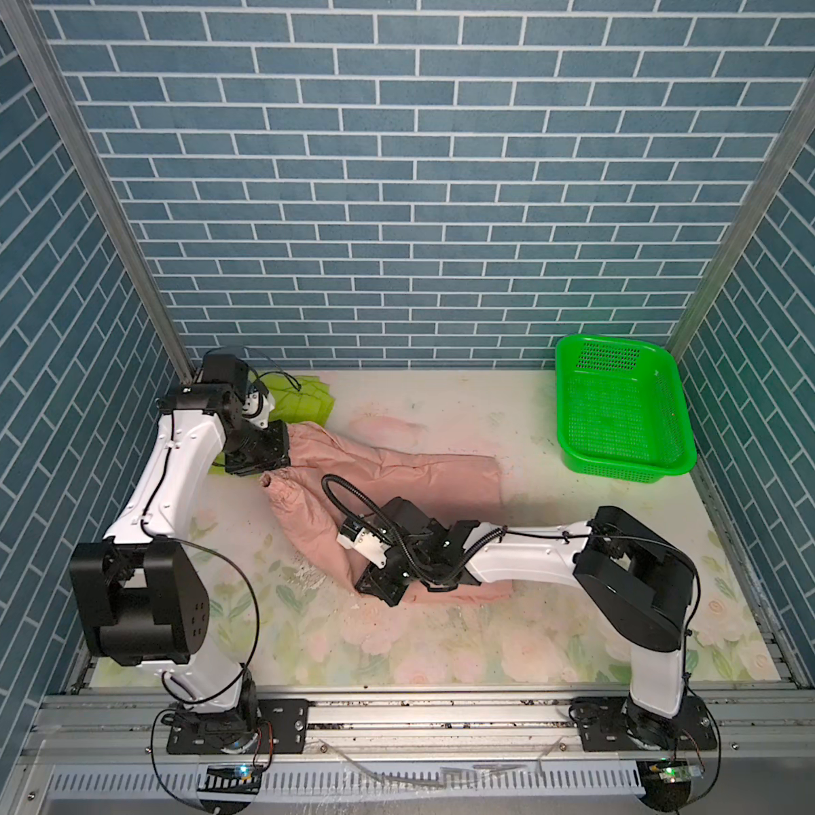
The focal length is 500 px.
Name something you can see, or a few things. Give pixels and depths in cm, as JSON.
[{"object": "green plastic basket", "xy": [623, 405], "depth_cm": 118.2}]
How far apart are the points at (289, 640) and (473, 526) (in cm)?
40.3
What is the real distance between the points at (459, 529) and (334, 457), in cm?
31.1
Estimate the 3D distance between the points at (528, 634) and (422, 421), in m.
0.506
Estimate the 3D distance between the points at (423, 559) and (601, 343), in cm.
76.3
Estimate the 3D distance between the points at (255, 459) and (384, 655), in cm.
38.6
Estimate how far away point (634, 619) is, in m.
0.492
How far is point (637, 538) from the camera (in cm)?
52.0
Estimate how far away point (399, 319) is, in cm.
117.3
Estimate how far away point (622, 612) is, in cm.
49.3
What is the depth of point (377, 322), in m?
1.188
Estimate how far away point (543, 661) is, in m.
0.819
